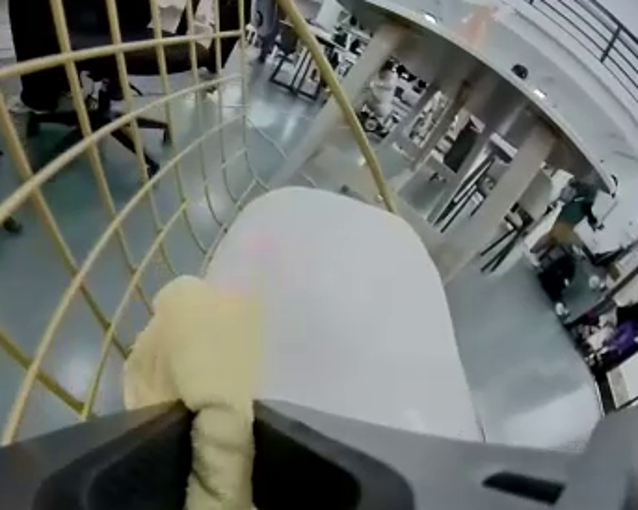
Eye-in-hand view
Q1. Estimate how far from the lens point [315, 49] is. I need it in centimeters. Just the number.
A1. 27.0

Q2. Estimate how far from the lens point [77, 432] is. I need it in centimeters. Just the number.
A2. 4.7

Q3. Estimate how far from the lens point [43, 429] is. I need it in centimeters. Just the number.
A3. 33.0

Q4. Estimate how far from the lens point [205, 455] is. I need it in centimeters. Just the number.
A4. 7.8

